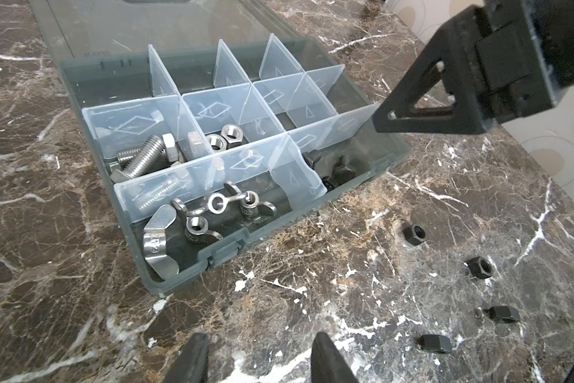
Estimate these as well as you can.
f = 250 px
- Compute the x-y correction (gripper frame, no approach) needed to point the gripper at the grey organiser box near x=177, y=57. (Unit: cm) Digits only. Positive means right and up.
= -8.2, 9.4
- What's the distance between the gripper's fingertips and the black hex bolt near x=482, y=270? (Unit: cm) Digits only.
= 31.9
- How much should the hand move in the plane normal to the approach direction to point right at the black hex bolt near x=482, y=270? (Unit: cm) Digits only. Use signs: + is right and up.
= 25.4, -10.7
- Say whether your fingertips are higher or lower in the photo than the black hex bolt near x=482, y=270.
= lower
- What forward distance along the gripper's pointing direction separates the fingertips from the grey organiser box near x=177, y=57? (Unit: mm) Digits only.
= 229
